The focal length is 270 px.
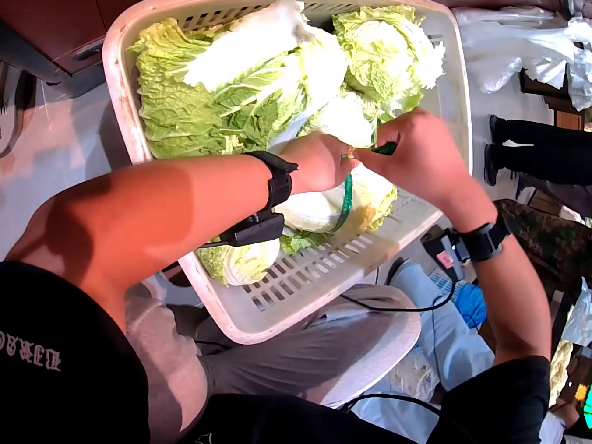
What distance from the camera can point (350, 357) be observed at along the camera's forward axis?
39.3cm

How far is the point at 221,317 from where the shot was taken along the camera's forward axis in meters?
0.294

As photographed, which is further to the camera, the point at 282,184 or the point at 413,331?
the point at 413,331

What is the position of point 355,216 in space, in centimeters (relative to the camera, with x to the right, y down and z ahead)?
(9.3, -0.8, 41.1)

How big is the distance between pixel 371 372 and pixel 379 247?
0.223m

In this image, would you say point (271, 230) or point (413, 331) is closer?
point (271, 230)

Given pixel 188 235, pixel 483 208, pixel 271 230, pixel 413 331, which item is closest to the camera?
pixel 188 235

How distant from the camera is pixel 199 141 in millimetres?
225

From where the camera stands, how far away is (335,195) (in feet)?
1.283

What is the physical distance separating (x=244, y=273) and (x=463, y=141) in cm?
53.5

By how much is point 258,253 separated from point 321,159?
0.153 m

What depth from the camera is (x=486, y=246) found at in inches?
8.76

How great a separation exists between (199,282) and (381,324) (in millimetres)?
301

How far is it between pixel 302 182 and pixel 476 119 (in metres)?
1.472

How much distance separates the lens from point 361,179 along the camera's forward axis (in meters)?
0.400

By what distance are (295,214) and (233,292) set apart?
0.160 meters

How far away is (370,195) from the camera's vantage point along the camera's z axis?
405 millimetres

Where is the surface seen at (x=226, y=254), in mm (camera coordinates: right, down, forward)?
(-87, 41, 330)

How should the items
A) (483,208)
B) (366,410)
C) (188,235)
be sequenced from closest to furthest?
(188,235), (483,208), (366,410)

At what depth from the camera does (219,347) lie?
560 millimetres

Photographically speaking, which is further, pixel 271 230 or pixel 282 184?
pixel 271 230

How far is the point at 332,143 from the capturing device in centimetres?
35.0

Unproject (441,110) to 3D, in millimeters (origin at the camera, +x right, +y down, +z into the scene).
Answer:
(337, -254, 518)
